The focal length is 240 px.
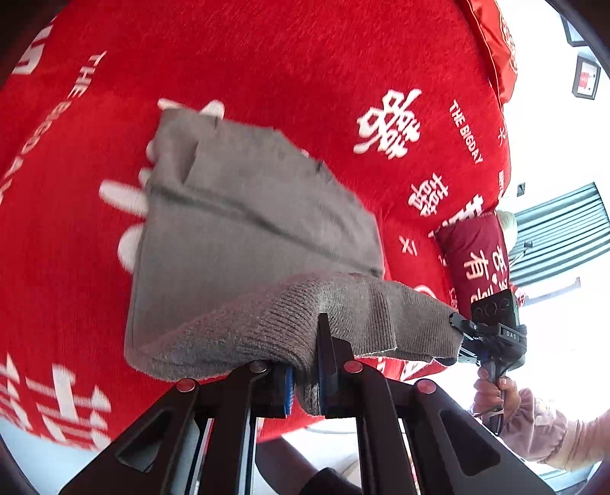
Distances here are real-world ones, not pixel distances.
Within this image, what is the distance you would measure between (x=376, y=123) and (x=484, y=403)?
54.5 cm

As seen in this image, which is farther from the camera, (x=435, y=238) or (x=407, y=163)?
(x=435, y=238)

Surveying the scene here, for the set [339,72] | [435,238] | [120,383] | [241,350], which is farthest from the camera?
[435,238]

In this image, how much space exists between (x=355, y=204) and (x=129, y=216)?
0.414 m

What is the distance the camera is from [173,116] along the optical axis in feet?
0.806

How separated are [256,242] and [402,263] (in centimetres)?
49.8

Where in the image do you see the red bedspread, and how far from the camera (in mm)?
(290, 65), 299 mm

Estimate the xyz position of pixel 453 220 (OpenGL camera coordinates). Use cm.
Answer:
(66.2, 17.2, -91.0)

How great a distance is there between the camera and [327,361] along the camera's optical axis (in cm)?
8.5

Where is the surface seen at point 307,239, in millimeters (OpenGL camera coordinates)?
(2, 28, -349)

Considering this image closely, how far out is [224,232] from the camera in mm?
262

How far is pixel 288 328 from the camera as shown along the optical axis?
10.1 cm

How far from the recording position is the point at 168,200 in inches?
8.67

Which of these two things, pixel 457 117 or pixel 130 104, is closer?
pixel 130 104

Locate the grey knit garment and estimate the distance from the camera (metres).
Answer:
(244, 236), 0.279 metres

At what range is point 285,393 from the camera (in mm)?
72

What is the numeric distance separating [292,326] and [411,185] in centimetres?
68.1

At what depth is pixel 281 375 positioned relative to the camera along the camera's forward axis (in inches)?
3.20

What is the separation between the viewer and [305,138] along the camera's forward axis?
16.91 inches
